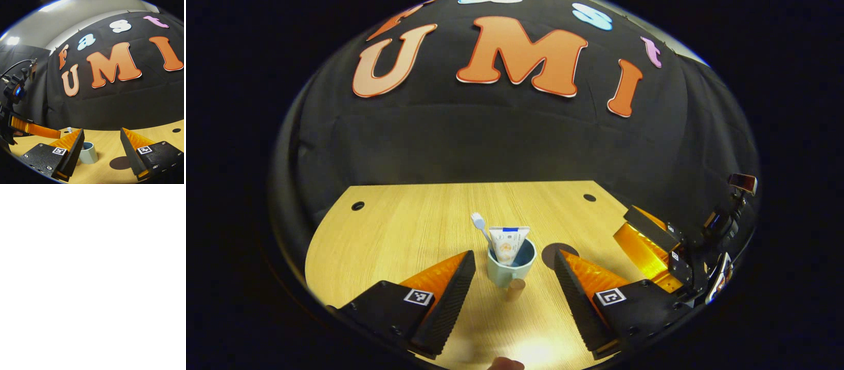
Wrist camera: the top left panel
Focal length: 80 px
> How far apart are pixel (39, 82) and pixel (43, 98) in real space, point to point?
261 millimetres
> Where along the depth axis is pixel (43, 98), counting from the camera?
957 millimetres
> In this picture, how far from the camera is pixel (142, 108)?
406 millimetres
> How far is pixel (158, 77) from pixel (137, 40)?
312 millimetres
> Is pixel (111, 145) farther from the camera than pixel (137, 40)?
no
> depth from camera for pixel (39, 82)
963 millimetres
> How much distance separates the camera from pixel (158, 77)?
336 millimetres
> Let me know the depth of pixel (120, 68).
467 millimetres
